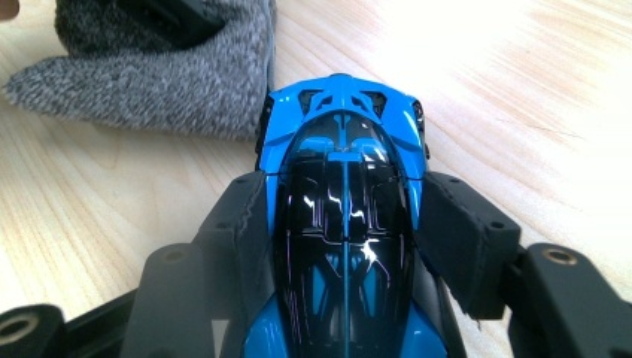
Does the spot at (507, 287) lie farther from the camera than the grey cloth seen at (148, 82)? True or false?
false

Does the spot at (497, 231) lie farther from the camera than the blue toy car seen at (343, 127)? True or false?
false

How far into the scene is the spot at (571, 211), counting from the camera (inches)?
around 5.2 inches

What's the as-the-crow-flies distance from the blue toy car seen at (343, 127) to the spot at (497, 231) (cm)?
around 6.4 centimetres

